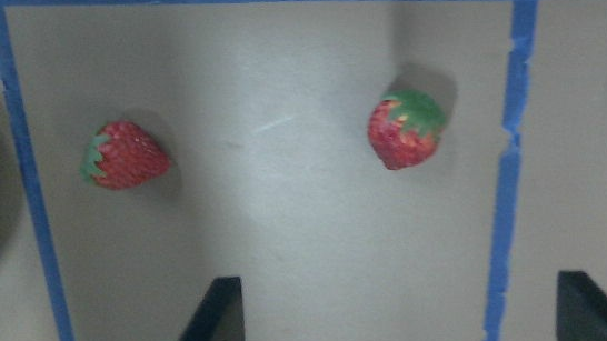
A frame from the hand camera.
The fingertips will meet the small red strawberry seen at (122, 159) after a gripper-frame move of 0.11 m left, 0.03 m up and 0.06 m forward.
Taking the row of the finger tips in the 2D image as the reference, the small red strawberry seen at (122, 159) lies above it.
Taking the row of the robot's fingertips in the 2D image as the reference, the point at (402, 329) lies below it.
